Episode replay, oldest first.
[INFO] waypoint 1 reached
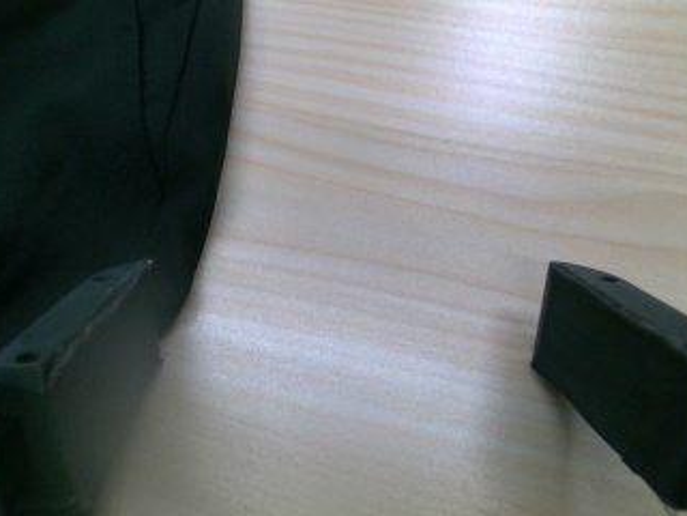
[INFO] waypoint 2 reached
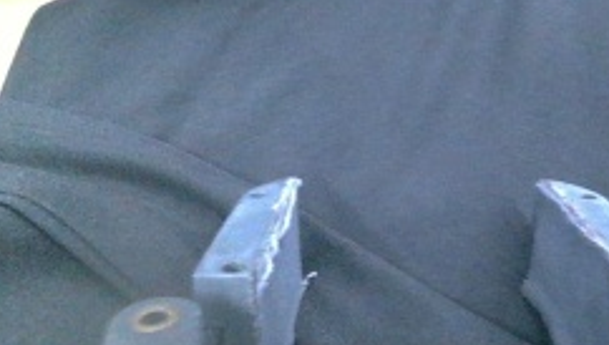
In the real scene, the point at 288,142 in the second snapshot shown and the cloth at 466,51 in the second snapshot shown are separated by 0.061 m, point to point.
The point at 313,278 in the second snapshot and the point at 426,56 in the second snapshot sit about 0.084 m from each other.
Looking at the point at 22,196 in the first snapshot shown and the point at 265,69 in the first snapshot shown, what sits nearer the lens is the point at 22,196 in the first snapshot shown.
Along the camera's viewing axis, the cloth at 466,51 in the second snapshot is 0.163 m out.
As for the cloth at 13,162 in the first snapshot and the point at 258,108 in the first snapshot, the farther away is the point at 258,108 in the first snapshot.
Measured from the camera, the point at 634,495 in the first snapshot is 0.099 m away.
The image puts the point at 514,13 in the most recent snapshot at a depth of 0.165 m.
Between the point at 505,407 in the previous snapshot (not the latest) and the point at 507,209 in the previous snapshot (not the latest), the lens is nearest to the point at 505,407 in the previous snapshot (not the latest).
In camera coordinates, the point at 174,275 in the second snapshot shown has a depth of 0.120 m.
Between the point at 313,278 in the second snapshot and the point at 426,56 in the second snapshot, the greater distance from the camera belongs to the point at 426,56 in the second snapshot.
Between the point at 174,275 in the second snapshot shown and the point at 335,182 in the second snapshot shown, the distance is 0.046 m.
